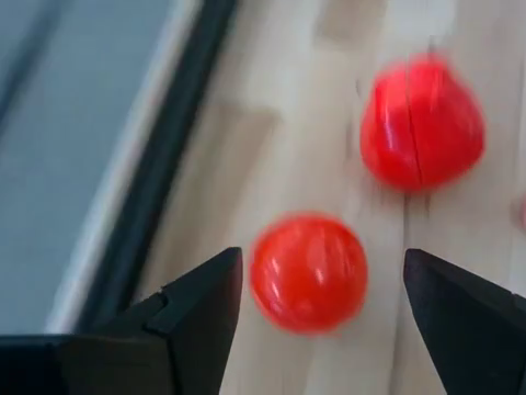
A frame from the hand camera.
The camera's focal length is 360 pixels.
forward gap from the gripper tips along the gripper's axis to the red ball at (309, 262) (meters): 0.033
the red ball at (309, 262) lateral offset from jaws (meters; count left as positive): +0.003
